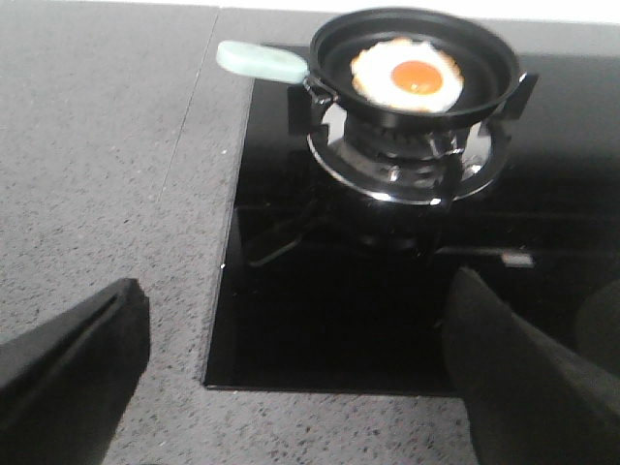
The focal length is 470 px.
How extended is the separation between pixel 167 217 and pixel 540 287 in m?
0.28

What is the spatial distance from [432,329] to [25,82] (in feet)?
1.55

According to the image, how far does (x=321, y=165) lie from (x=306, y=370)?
18.8 cm

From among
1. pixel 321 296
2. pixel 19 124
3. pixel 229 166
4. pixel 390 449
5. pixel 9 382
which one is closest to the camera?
pixel 9 382

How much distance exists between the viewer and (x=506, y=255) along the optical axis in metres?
0.35

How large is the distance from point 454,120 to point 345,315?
0.15 meters

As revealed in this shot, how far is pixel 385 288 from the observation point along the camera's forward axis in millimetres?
332

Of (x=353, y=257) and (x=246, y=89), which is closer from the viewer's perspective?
(x=353, y=257)

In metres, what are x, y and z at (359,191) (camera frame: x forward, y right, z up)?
(0.389, 0.040, 0.016)

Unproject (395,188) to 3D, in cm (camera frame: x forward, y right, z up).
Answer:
(38.5, 6.9, 1.8)

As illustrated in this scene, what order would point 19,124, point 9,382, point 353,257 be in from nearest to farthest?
point 9,382, point 353,257, point 19,124

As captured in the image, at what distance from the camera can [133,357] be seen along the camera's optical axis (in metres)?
0.10

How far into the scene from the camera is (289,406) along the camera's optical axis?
278 millimetres

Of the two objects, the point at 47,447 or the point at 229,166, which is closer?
the point at 47,447

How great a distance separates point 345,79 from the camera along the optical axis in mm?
394

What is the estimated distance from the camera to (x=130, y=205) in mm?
384

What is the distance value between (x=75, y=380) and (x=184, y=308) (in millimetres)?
253

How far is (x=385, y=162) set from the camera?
0.40m

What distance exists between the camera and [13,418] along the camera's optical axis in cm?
6.2

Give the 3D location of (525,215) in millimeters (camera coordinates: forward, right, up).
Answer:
(382, 172, -4)

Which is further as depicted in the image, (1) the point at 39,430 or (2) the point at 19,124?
(2) the point at 19,124

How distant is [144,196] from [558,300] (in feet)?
1.05

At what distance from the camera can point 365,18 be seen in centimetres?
43.3
